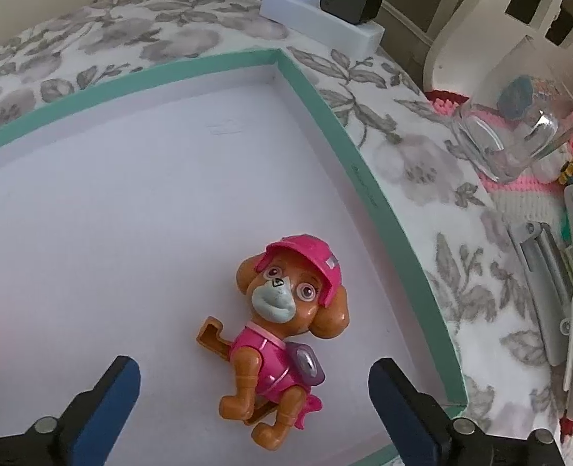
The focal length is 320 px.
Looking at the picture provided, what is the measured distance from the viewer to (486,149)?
216 mm

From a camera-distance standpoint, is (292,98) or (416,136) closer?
(292,98)

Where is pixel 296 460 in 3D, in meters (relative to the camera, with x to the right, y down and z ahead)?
(0.007, 0.100, 0.116)

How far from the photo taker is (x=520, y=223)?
21.1 centimetres

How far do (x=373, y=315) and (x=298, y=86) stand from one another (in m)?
0.14

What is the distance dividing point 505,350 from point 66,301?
0.26 meters

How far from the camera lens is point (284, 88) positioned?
7.97 inches

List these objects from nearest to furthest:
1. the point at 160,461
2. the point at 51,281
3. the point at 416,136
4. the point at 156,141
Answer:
the point at 160,461, the point at 51,281, the point at 156,141, the point at 416,136

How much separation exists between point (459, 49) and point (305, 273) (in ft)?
0.91

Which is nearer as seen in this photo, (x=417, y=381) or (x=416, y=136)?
(x=417, y=381)

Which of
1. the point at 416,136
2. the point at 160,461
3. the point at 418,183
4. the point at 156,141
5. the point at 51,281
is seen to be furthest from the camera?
the point at 416,136

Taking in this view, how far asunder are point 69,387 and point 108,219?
0.09 metres

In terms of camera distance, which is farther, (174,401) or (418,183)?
(418,183)

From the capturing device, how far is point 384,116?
8.79 inches

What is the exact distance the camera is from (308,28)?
256mm

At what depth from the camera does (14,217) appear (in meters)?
0.14

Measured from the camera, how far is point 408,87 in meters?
0.25

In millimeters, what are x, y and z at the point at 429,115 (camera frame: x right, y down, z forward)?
(122, -101, 238)

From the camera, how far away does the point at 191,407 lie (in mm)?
119

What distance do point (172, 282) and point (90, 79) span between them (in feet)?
0.63

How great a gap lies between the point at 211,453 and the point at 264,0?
0.36 metres

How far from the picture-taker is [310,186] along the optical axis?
179 mm

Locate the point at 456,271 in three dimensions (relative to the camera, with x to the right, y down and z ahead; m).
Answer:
(0.104, 0.020, 0.174)
